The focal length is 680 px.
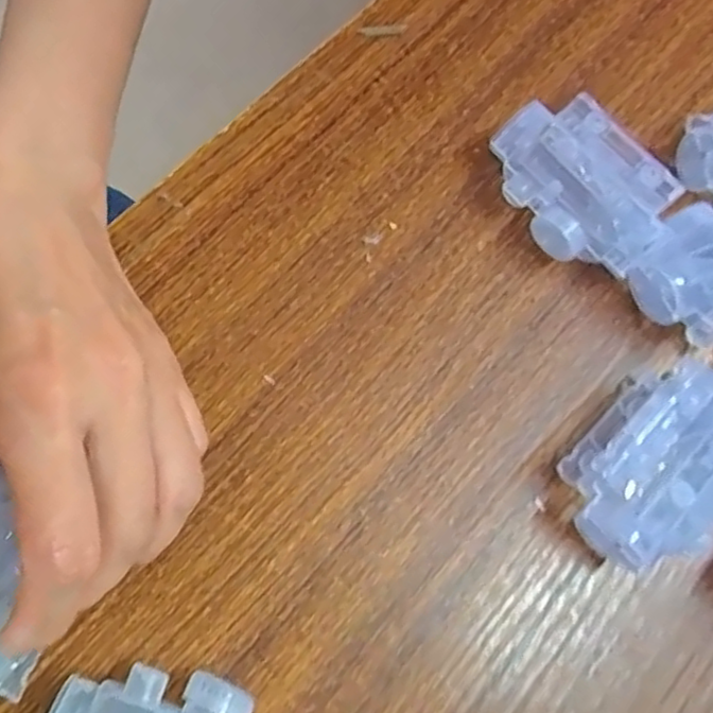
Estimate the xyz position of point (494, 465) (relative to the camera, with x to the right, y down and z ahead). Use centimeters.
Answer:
(4.6, 3.6, 25.1)

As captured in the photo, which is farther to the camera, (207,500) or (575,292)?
(575,292)

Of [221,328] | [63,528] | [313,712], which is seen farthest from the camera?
[221,328]

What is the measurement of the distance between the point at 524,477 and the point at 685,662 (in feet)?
0.236

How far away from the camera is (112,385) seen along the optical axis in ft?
0.606

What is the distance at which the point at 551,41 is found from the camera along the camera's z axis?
29.2cm

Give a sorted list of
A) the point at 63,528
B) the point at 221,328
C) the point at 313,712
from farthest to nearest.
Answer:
the point at 221,328 → the point at 313,712 → the point at 63,528

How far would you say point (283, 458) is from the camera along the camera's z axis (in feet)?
0.792

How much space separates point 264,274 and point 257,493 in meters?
0.080

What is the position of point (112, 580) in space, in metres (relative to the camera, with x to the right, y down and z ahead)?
(-0.071, 0.064, 0.197)

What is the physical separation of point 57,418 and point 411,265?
0.144 m

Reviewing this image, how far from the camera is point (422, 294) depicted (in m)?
0.261

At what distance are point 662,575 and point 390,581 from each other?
88 mm

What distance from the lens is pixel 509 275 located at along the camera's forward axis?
0.268m

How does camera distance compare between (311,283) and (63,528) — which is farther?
(311,283)

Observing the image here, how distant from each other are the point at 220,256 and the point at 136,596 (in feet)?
0.401

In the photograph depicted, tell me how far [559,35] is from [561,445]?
0.566 feet

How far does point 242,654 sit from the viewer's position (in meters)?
0.225

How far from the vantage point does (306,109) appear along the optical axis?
0.902 ft

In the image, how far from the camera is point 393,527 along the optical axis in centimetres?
24.1

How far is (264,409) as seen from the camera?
0.803 ft

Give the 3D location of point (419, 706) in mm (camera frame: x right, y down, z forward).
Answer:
(18, 107, 228)

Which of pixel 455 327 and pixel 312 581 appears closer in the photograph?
pixel 312 581
